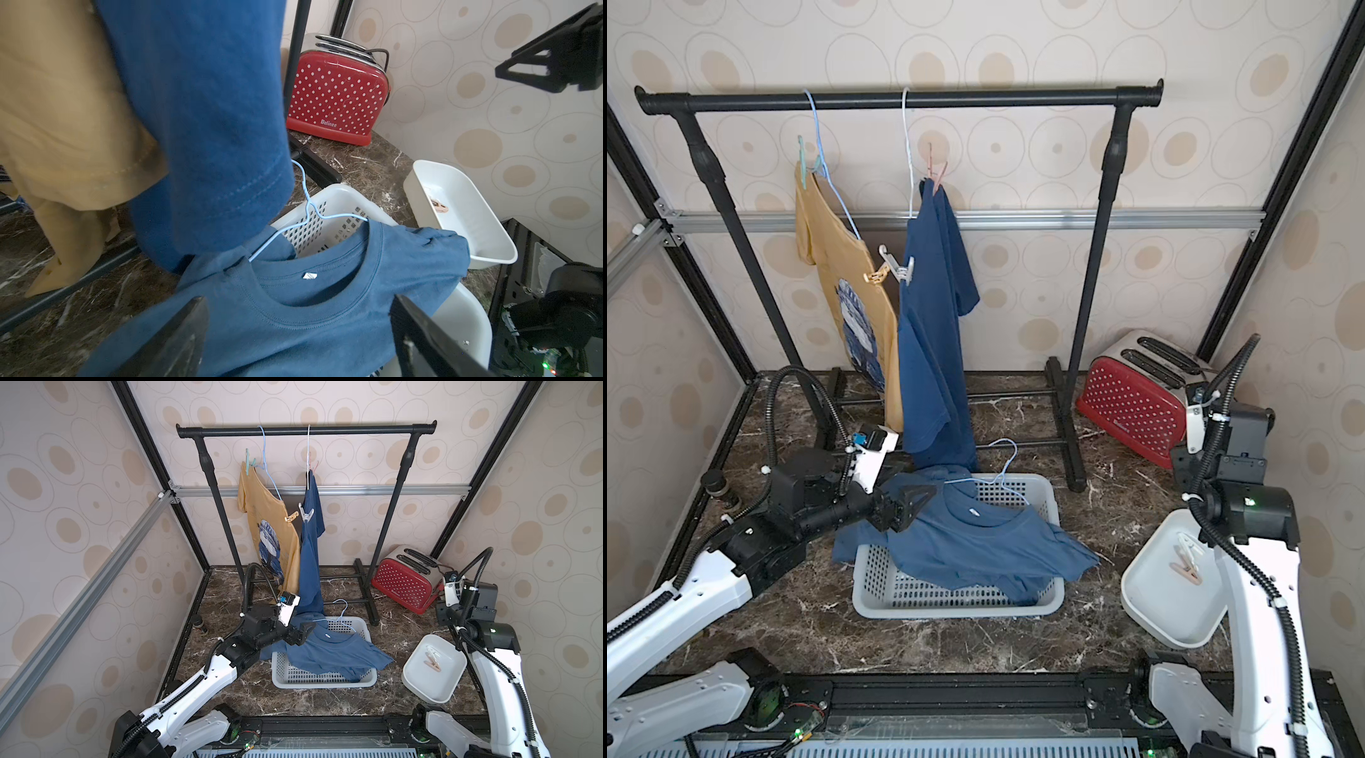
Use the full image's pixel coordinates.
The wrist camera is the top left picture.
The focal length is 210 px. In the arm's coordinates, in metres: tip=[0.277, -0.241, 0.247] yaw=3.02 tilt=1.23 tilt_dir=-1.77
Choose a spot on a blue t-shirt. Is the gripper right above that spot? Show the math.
Blue t-shirt: at (310, 327)
Where the gripper would land: (265, 354)
Offset right in the image ≈ 0.044 m
Offset up in the image ≈ 0.022 m
Image right, in the arm's axes = (cos(yaw), sin(yaw)) = (cos(3.02), sin(3.02)) = (-0.993, 0.121)
Image up, in the arm's axes = (-sin(yaw), cos(yaw)) = (-0.121, -0.993)
Move = offset right × image right + offset up × image up = 0.044 × (-0.993, 0.121) + 0.022 × (-0.121, -0.993) = (-0.046, -0.017) m
Goal = tip + move = (0.277, -0.241) + (-0.046, -0.017) = (0.231, -0.258) m
Length of the move = √((-0.046)² + (-0.017)²) = 0.049 m
Lined up (within 0.02 m)? 0.049 ≥ 0.02, so no
